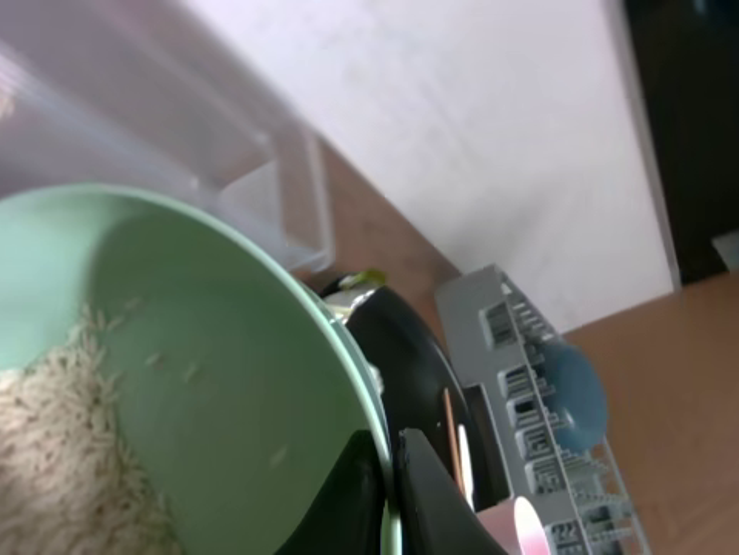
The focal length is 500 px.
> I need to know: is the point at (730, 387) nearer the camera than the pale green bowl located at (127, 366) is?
No
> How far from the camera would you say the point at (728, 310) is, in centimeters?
Close to 105.6 centimeters.
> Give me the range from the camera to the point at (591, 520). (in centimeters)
90.3 centimeters or so.
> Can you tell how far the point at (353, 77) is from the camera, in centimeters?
Looks like 57.9 centimeters.
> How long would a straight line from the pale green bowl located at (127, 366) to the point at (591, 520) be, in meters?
Straight line: 1.003 meters.
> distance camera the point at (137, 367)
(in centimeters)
It's roughly 12.9 centimeters from the lens.
